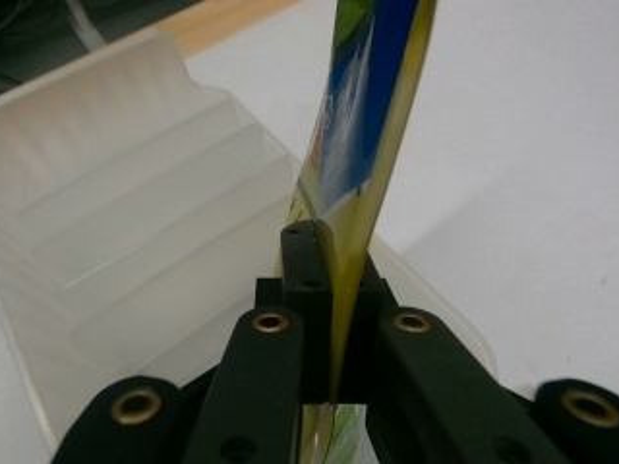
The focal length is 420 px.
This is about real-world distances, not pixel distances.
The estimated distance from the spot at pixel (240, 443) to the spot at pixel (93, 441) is 18 mm.
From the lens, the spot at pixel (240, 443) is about 50 mm away.
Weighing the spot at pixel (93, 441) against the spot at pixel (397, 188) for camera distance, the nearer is the spot at pixel (93, 441).
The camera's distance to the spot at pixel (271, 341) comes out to 69 mm.
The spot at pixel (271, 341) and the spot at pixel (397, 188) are 288 mm apart.
